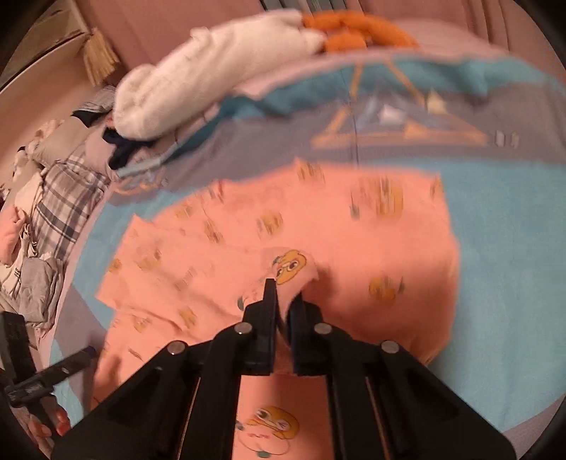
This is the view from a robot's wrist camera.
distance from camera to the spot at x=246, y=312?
It's roughly 9.3 cm from the lens.
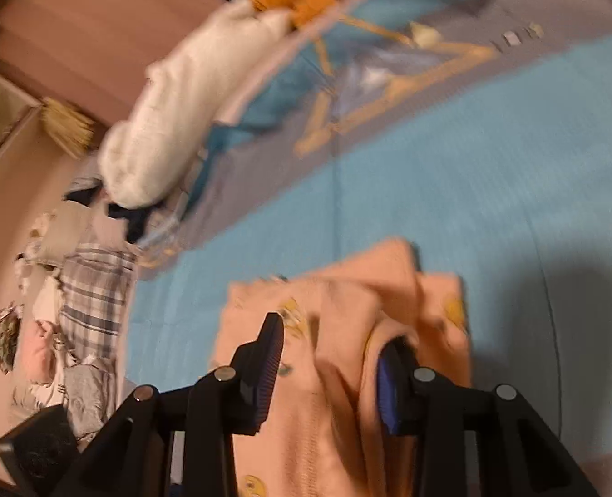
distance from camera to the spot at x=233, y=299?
It's roughly 22.6 cm from the lens.
